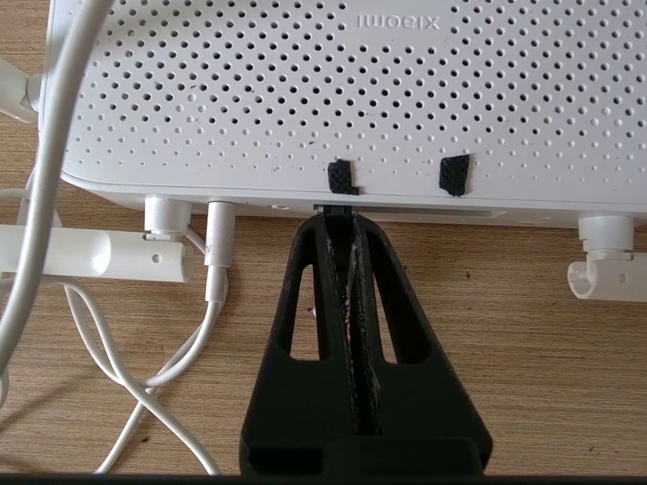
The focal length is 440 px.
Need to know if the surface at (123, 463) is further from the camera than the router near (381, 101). yes
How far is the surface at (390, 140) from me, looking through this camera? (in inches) 4.7 inches
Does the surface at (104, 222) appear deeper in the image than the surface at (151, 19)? yes
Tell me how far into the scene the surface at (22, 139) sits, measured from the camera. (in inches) 6.1 inches
